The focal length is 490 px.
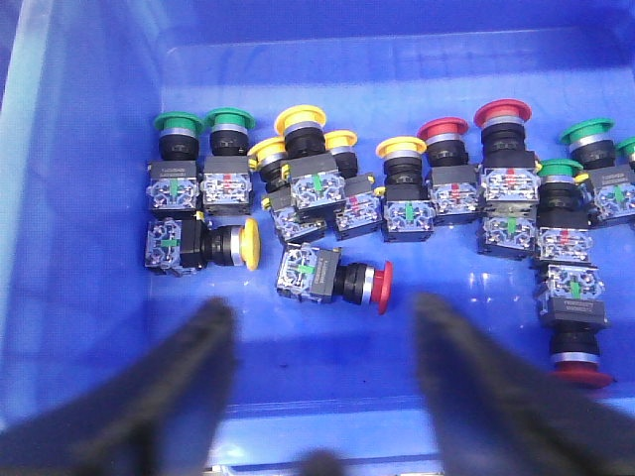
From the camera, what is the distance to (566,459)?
0.06 metres

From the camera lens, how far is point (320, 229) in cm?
34.3

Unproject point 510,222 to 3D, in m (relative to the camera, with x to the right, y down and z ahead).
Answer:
(0.134, 0.005, 0.342)

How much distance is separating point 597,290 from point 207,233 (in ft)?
0.87

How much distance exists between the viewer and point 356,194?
1.143 ft

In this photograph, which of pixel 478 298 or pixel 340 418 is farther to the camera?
pixel 478 298

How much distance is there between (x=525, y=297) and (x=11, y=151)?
32.6 cm

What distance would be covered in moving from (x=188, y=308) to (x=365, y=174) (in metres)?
0.16

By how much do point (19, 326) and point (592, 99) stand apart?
42.7cm

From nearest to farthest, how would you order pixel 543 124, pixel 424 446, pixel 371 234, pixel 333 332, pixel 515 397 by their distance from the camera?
1. pixel 515 397
2. pixel 424 446
3. pixel 333 332
4. pixel 371 234
5. pixel 543 124

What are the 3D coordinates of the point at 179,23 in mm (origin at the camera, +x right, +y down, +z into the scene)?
(-113, -156, 396)

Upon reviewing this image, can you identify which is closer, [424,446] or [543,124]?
[424,446]

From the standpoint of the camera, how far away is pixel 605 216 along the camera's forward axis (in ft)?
1.13

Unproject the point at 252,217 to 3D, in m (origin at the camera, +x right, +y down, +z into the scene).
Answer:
(-0.050, 0.001, 0.366)

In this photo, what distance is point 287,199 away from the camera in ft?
1.13

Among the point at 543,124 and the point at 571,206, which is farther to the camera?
the point at 543,124

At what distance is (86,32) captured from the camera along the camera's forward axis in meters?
0.28

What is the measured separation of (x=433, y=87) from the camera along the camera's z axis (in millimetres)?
410

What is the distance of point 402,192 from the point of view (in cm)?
34.9

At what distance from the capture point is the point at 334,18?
1.318 ft

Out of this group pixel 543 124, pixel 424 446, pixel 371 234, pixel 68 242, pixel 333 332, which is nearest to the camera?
pixel 424 446

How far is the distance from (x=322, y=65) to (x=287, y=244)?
0.17m

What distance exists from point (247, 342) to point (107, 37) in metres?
0.22
